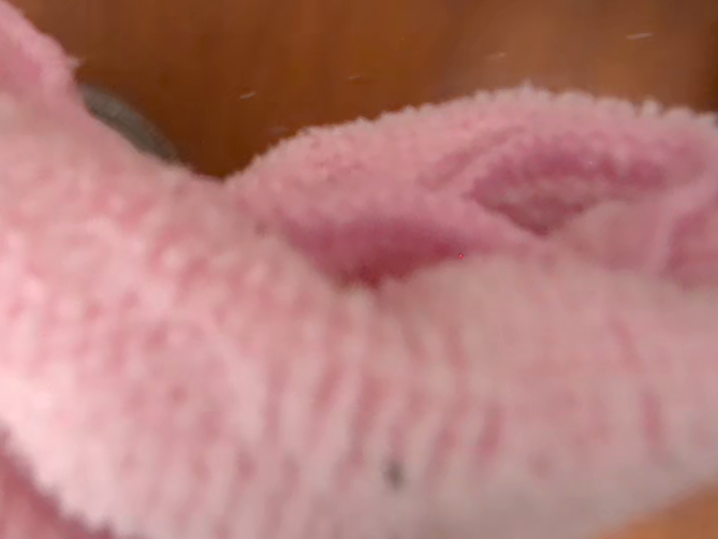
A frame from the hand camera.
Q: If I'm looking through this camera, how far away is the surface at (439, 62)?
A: roughly 151 millimetres
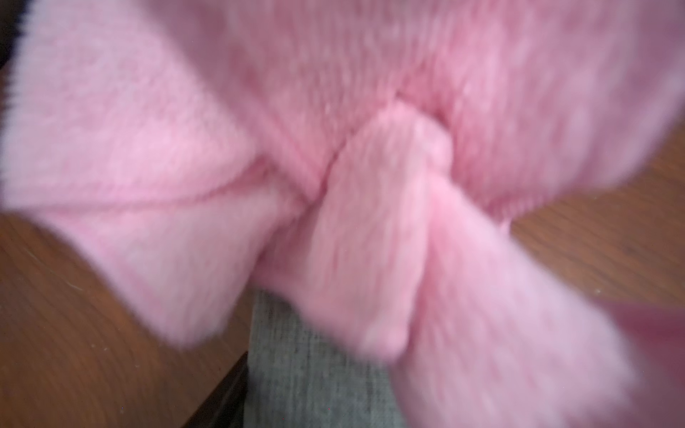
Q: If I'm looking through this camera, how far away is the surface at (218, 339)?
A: roughly 114 millimetres
